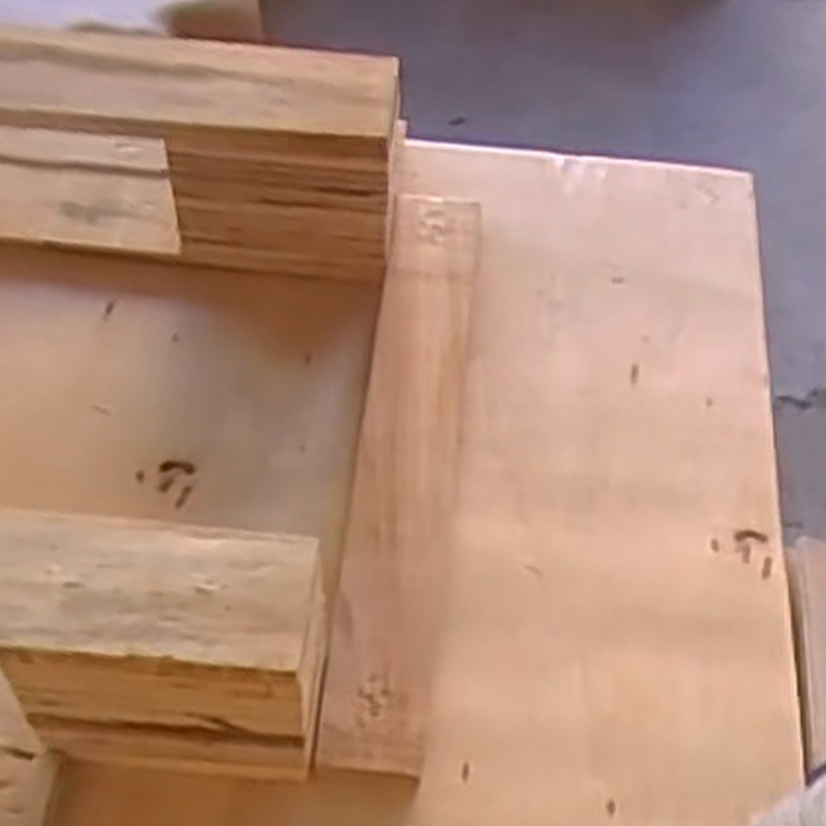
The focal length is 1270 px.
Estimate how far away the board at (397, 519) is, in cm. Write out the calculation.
Opposite edges: (438, 196), (368, 772)
Physical size: about 30.5 cm
Apparent size = sqrt((438 - 368)^2 + (772 - 196)^2) = 580 px
Depth = focal length * physical size / apparent size = 1270 * 30.5 / 580 = 66.8 cm
